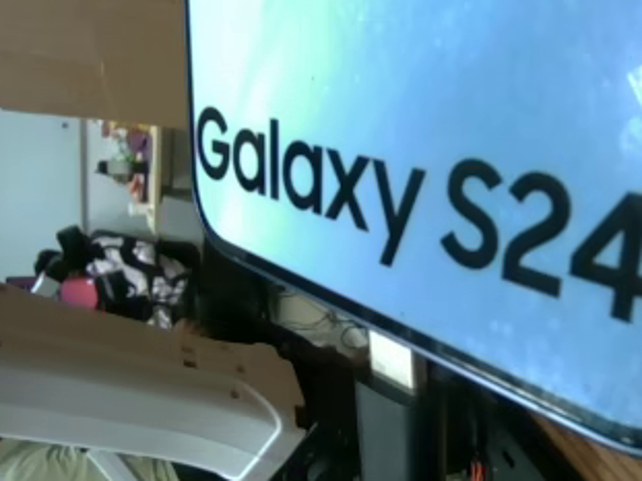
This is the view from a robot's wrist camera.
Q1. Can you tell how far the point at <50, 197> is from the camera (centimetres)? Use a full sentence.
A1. From the viewpoint of this photo, the point at <50, 197> is 377.6cm away.

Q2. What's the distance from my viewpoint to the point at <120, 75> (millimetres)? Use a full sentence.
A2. Along the camera's viewing axis, the point at <120, 75> is 817mm out.

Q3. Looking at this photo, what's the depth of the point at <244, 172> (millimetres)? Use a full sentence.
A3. From where the picture was taken, the point at <244, 172> is about 81mm away.

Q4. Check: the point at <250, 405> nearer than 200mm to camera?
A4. No.

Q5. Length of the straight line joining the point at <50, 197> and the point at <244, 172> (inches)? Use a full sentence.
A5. Between the point at <50, 197> and the point at <244, 172>, the distance is 155.5in.

